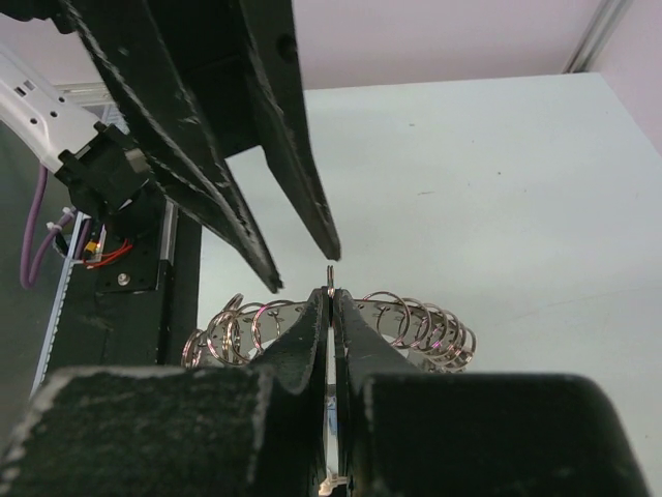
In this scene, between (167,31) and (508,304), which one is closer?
(167,31)

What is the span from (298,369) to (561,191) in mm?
617

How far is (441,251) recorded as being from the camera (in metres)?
0.530

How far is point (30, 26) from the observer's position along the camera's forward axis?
595 millimetres

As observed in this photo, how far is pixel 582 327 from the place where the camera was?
0.480m

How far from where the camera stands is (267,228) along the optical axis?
21.33 inches

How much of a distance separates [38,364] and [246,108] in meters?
0.419

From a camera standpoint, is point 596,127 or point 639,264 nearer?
point 639,264

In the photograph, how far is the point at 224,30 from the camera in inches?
6.38

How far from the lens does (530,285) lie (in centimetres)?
50.8

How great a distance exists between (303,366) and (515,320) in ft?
1.530

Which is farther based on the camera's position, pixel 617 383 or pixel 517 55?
pixel 517 55

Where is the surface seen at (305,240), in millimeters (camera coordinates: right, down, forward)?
(-39, -13, 532)

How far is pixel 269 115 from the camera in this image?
0.536ft

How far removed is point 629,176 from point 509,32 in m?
0.308

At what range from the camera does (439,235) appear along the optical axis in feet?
1.777

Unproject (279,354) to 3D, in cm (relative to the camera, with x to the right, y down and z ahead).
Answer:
(-1.2, 2.2, 8.6)
